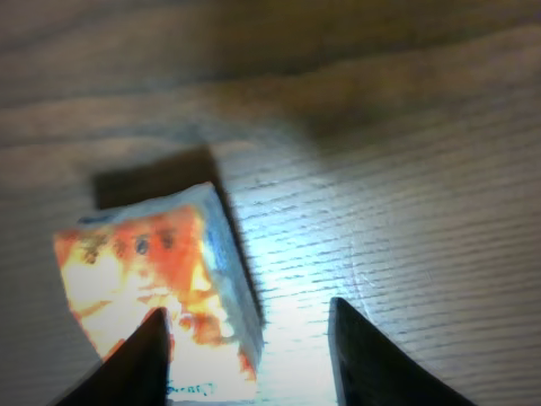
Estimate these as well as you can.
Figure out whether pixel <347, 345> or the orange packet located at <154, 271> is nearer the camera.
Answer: pixel <347, 345>
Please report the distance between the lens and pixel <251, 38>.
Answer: 11.7 centimeters
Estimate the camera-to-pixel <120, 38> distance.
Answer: 11.7 centimeters
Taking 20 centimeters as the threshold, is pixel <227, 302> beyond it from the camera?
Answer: no
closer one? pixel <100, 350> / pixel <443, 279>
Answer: pixel <100, 350>
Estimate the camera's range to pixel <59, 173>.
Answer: 13.2 centimeters
